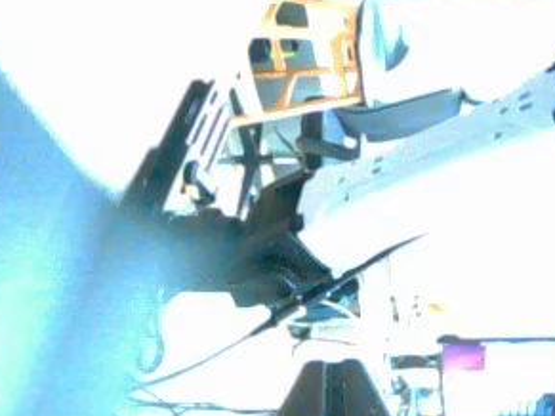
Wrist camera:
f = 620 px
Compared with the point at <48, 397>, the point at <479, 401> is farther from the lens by 242.4 cm.
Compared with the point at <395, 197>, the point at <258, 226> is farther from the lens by 8.1 cm.
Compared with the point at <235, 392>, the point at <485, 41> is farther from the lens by 146.1 cm.
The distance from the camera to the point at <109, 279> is 48.1 cm.
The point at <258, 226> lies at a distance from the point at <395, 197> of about 12.2 cm.
